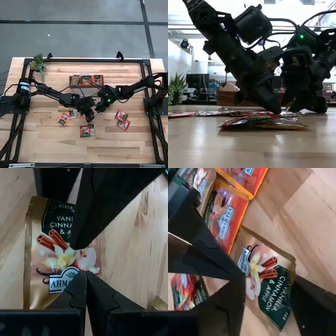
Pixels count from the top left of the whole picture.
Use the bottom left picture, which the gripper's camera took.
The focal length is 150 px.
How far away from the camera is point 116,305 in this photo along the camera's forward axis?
6.2 cm

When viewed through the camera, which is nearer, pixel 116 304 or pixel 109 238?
pixel 116 304

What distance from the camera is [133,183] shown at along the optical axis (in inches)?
2.18

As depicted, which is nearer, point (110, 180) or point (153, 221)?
point (110, 180)

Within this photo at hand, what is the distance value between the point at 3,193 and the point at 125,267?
0.306ft

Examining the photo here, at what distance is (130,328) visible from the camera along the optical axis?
0.043m

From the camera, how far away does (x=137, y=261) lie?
0.121 metres

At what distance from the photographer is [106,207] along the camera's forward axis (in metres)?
0.065

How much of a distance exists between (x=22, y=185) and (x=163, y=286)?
13.0 cm

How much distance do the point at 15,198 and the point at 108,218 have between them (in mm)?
55

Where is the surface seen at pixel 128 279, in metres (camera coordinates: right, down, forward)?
(0.033, 0.020, 0.114)

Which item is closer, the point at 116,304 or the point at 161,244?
the point at 116,304

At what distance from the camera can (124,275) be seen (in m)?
0.113

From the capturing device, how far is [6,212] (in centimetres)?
8.1

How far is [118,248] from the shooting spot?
11.4cm

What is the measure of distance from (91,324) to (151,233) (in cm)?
9.1

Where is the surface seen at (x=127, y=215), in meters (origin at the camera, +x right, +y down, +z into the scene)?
(0.034, -0.029, 0.124)
